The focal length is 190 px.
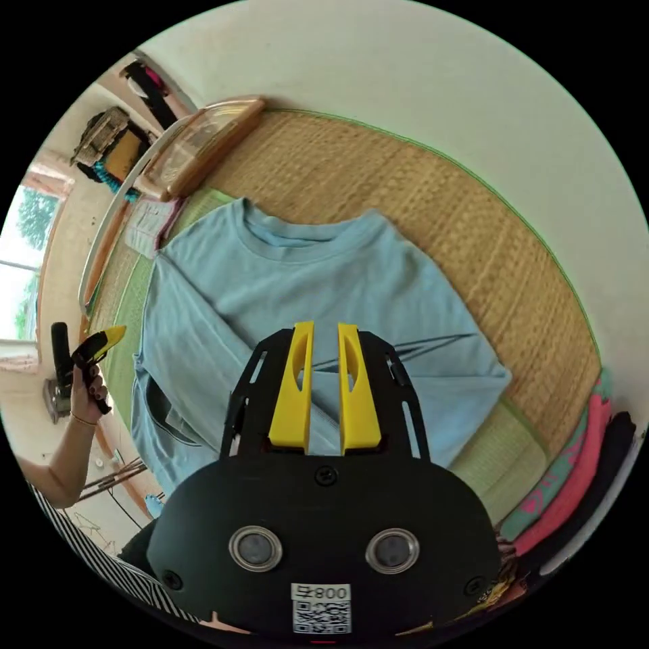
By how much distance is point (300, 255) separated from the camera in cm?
28.2

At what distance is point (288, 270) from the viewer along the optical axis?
0.284 metres

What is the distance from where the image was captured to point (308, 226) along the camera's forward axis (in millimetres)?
281

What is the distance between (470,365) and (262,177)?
51.5 centimetres

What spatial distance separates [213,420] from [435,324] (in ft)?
1.294

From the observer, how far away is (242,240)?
0.301 m

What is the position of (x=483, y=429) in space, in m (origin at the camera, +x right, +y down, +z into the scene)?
(0.268, 0.170, 0.232)

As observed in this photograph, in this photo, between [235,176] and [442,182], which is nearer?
[442,182]

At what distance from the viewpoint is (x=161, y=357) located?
294 mm

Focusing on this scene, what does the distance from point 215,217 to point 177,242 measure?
0.129 metres

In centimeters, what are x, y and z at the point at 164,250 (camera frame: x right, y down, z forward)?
(-40.2, -19.7, 33.9)

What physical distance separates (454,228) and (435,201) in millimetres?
59

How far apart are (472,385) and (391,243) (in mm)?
243

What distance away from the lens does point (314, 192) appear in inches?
11.28

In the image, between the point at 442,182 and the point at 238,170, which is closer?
the point at 442,182

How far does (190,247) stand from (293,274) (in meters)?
0.273

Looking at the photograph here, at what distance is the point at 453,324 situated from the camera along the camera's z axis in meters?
0.242

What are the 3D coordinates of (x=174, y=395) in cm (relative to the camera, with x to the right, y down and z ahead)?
(-30.0, 12.8, 28.6)

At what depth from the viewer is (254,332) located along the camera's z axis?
0.919 feet

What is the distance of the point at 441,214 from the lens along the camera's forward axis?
0.245 metres
